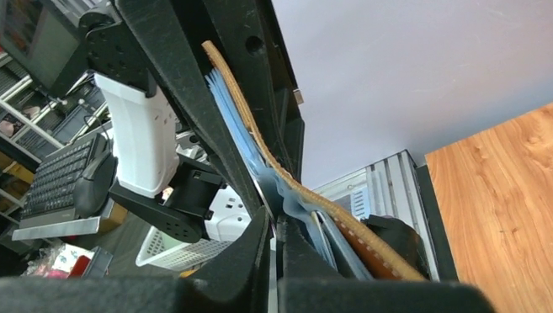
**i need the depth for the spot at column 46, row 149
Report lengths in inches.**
approx. 154.3 in

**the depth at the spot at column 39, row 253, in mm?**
approx. 3688 mm

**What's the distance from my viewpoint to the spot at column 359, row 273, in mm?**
approx. 104 mm

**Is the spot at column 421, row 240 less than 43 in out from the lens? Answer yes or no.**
yes

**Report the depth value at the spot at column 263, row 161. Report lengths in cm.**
approx. 13.7 cm

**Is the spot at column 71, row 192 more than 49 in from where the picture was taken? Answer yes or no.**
no

